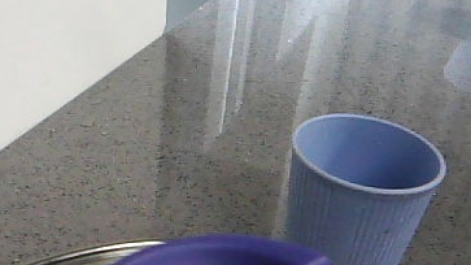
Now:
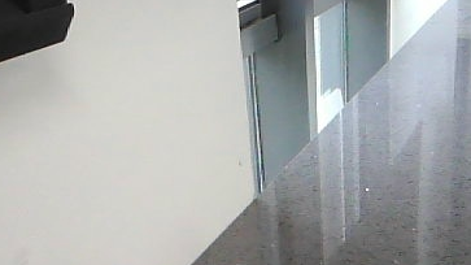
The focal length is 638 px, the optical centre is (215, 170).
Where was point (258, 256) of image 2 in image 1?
[170, 88]
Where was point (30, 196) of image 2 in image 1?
out of view
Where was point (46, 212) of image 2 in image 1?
out of view
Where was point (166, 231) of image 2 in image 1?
[66, 38]
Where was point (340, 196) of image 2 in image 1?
[261, 43]
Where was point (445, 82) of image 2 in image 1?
out of view
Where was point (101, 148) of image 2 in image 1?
out of view
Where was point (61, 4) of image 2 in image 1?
out of view
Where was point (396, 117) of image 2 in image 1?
out of view
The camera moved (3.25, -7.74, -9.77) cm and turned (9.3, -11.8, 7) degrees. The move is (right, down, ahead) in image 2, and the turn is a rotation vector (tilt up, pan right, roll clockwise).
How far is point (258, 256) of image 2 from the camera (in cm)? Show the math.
Same point in image 1: (170, 88)
Lens distortion: small
With the camera's turn undone = (170, 88) rotated by (-9.3, 11.8, -7) degrees = (298, 190)
Disparity in y = 190 − 256 = -66 px
Pixels from centre = 190 − 170 = 20 px
Depth = (focal length × move down − pixels from centre × move ahead) ÷ disparity = (638 × (-7.74) − 20 × (-9.77)) ÷ (-66) = (-4938.12 − (-195.4)) ÷ (-66) = -4742.72 ÷ (-66) = 71.9 cm
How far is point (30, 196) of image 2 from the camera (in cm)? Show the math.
Same point in image 1: out of view, so can't triangulate
Depth ≈ 48.7 cm
